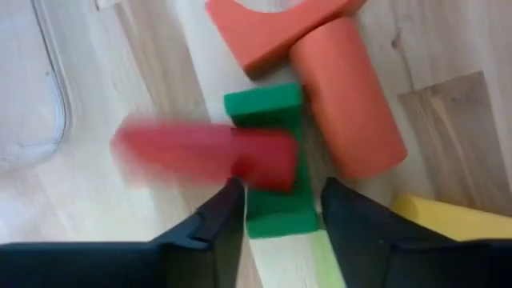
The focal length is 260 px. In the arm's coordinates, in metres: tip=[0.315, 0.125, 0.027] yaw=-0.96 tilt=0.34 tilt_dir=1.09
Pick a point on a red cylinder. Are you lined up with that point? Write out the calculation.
Red cylinder: pixel (328, 54)
Where the gripper would land: (282, 191)
Error right in the picture ≈ 0.018 m
Error up in the picture ≈ 0.053 m
Picture right, in the arm's axes = (cos(yaw), sin(yaw)) = (cos(-0.96), sin(-0.96)) = (0.574, -0.819)
Picture up, in the arm's axes = (-sin(yaw), cos(yaw)) = (0.819, 0.574)
Move = error right * picture right + error up * picture up = 0.018 * (0.574, -0.819) + 0.053 * (0.819, 0.574) = (0.054, 0.016) m
Target = tip + move = (0.315, 0.125) + (0.054, 0.016) = (0.369, 0.141) m
Length of the move = sqrt(0.054^2 + 0.016^2) = 0.056 m
Lined up (within 0.02 m)? 0.056 >= 0.02, so no
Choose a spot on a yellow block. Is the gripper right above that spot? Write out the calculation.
Yellow block: pixel (465, 224)
Where the gripper would land: (282, 191)
Error right in the picture ≈ 0.074 m
Error up in the picture ≈ -0.013 m
Picture right, in the arm's axes = (cos(yaw), sin(yaw)) = (cos(-0.96), sin(-0.96)) = (0.574, -0.819)
Picture up, in the arm's axes = (-sin(yaw), cos(yaw)) = (0.819, 0.574)
Move = error right * picture right + error up * picture up = 0.074 * (0.574, -0.819) + (-0.013) * (0.819, 0.574) = (0.032, -0.068) m
Target = tip + move = (0.315, 0.125) + (0.032, -0.068) = (0.347, 0.057) m
Length of the move = sqrt(0.032^2 + (-0.068)^2) = 0.075 m
Lined up (within 0.02 m)? 0.075 >= 0.02, so no
